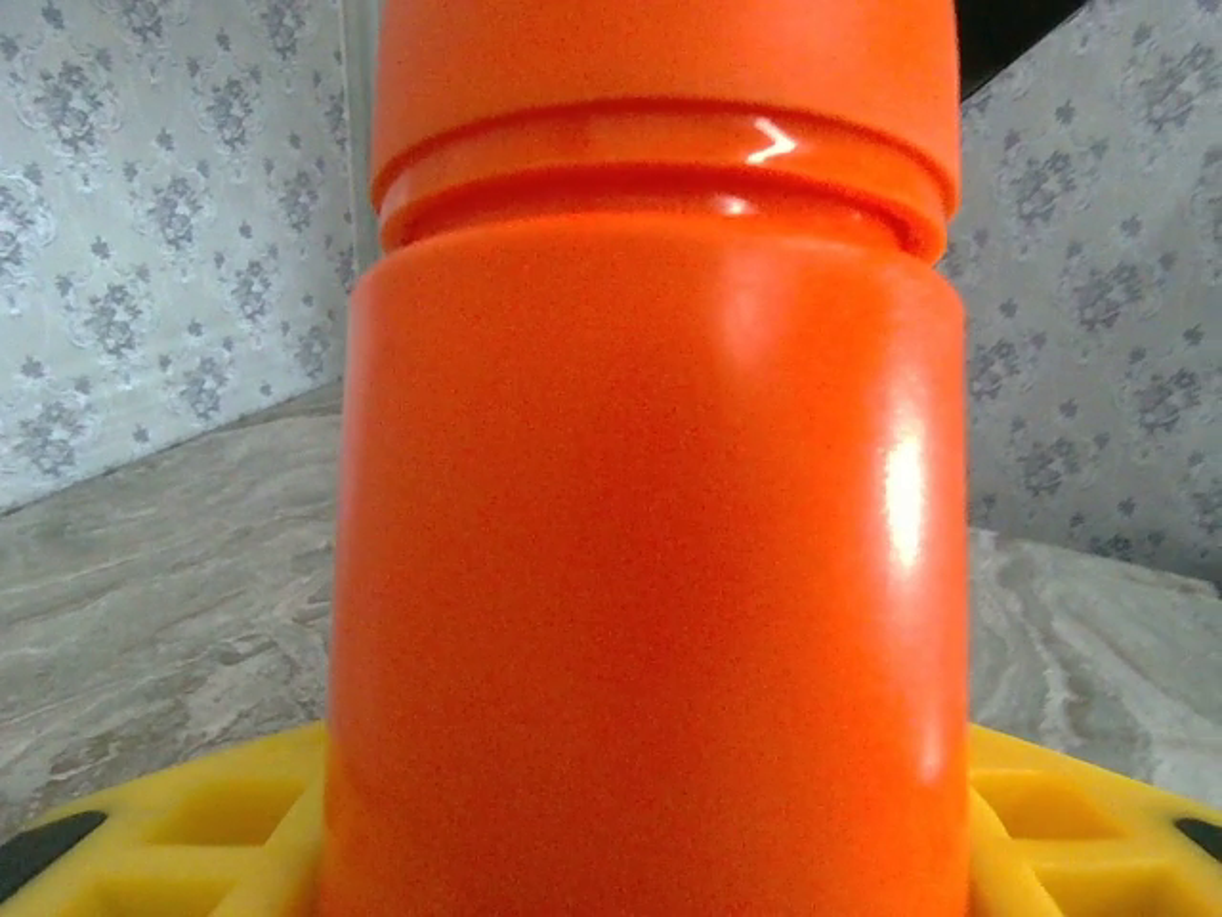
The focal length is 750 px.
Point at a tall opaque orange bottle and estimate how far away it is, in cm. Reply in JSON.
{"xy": [652, 654], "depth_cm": 4.7}
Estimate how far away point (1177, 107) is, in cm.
46.3
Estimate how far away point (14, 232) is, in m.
0.43
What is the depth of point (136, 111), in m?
0.48
